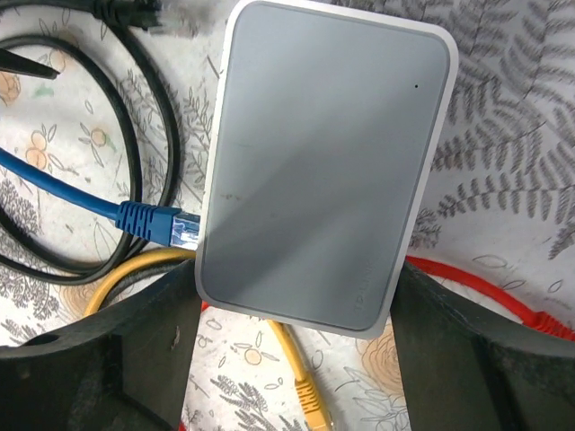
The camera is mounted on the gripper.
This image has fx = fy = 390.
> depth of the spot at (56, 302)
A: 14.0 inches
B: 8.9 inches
B
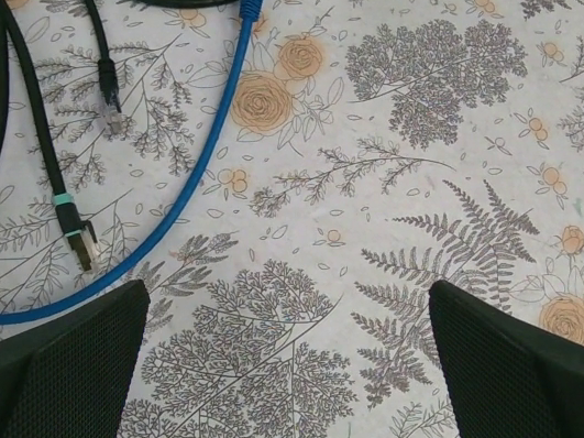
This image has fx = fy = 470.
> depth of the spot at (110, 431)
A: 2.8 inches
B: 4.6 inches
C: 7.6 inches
B
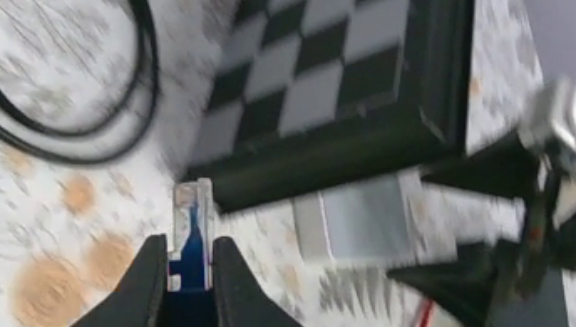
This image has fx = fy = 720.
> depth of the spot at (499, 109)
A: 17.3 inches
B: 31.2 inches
B
